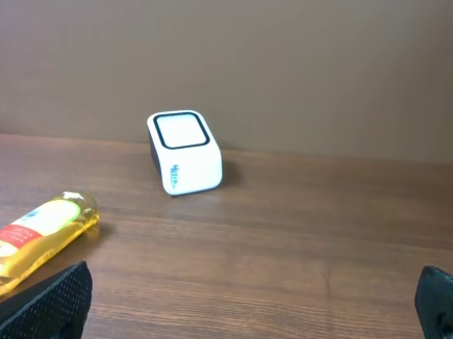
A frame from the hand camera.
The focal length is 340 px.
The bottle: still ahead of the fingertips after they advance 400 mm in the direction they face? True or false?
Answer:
False.
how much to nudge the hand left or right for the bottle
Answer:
228 mm left.
